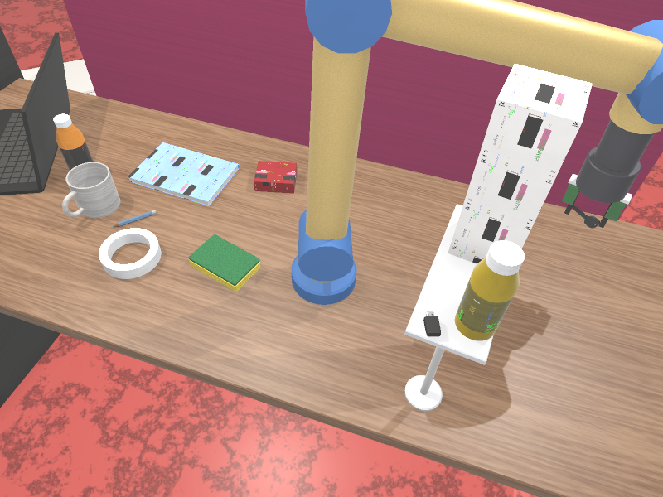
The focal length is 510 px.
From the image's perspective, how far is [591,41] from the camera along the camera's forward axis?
58.3 cm

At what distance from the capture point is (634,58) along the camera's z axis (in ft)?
1.96

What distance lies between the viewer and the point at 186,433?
1.57m

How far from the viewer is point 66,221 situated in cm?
101.3

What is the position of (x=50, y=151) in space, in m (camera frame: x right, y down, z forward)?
(-0.610, -0.211, 1.099)

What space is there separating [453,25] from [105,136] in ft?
3.05

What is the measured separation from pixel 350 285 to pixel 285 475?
0.88m

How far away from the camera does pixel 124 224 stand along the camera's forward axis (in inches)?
39.64

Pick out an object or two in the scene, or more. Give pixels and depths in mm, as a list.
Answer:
- bottle (490, 291): 453 mm
- sponge (225, 262): 924 mm
- book (184, 173): 1103 mm

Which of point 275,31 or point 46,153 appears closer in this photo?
point 46,153

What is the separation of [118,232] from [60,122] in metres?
0.25

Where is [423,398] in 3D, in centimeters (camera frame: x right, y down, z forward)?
(14.1, 23.1, 78.3)

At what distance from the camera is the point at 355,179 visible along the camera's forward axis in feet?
3.71

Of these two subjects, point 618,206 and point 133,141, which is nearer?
point 618,206

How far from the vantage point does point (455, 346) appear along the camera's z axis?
1.655 feet

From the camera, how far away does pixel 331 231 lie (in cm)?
79.4

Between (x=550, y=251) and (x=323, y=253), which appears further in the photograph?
(x=550, y=251)

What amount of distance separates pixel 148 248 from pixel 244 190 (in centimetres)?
23.9
